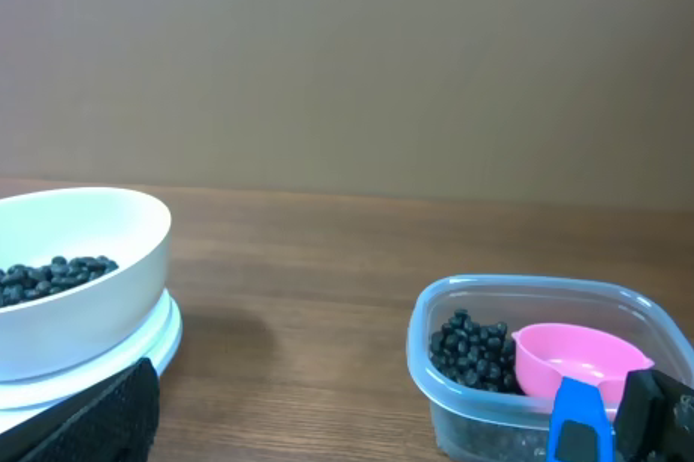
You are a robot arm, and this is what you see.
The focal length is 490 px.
Input: By how much should the gripper move forward to bring its tips level with the pink scoop located at (574, 351) (cm)? Round it. Spell it out.
Output: eighteen centimetres
Input: Should the end effector go left or right so it's aligned with the bowl located at (17, 341)?
Output: left
Input: Work out how far left or right the pink scoop located at (574, 351) is from the claw. Give it in cm. Round it. Spell it out.
Output: right by eleven centimetres
Input: In the direction the fingers point, how far is the bowl located at (17, 341) ahead of the jaws (cm)? Round it. Spell it out.
Output: thirteen centimetres
